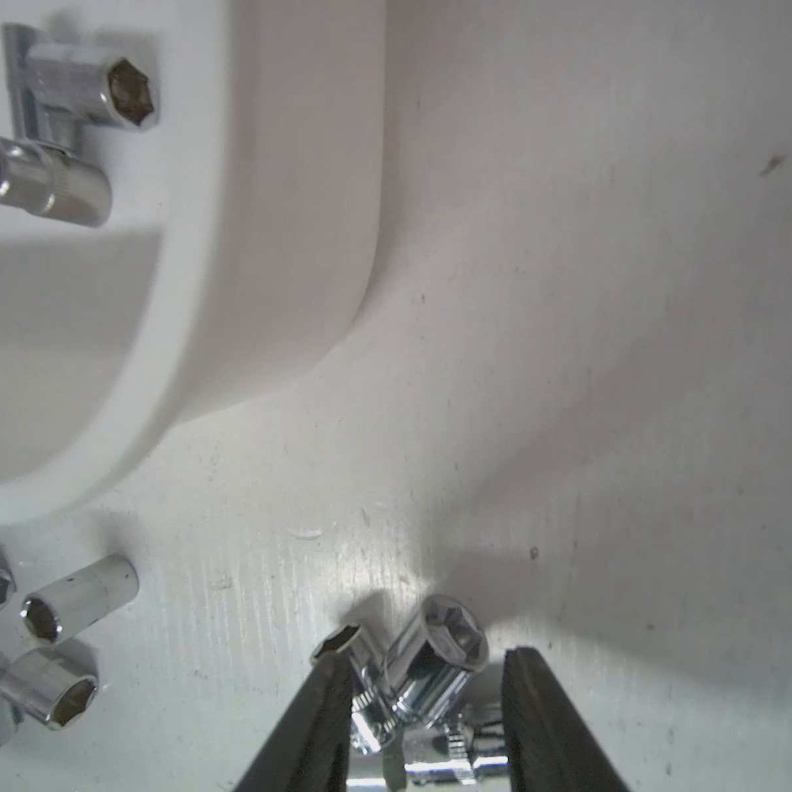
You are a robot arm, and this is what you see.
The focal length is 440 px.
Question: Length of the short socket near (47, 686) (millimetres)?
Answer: Approximately 31 millimeters

